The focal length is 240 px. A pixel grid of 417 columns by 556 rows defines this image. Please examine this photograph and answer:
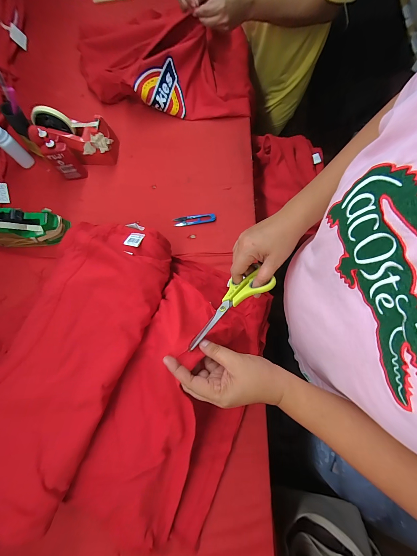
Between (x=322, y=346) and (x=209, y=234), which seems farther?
(x=209, y=234)

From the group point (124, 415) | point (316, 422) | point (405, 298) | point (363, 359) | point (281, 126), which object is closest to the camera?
point (405, 298)

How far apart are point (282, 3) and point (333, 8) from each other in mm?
135

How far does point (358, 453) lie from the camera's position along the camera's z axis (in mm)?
271

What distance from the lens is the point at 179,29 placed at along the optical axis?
599 millimetres

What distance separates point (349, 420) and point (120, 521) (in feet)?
1.37

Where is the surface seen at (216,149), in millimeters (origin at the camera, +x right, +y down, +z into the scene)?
(22, -349, 645)

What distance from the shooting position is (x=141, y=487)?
40.9cm

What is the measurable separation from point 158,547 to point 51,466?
0.25m

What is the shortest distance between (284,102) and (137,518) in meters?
1.23

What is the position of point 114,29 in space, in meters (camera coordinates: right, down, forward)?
(-0.262, -0.692, 0.659)

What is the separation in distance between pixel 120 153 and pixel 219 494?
0.80 m

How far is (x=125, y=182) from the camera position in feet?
2.00

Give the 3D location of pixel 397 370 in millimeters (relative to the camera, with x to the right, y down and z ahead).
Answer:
(150, 73, 188)

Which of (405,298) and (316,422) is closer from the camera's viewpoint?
(405,298)

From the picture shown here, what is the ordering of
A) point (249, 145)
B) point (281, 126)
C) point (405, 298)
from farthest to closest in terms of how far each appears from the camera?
point (281, 126) > point (249, 145) > point (405, 298)

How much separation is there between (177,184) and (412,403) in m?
0.60

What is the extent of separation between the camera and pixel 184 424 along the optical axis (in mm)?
422

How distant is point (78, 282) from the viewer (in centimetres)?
42.0

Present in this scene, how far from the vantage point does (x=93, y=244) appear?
423 mm

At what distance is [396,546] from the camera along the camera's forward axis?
64.2cm

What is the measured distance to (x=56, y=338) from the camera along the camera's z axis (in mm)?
409

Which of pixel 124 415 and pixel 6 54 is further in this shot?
pixel 6 54
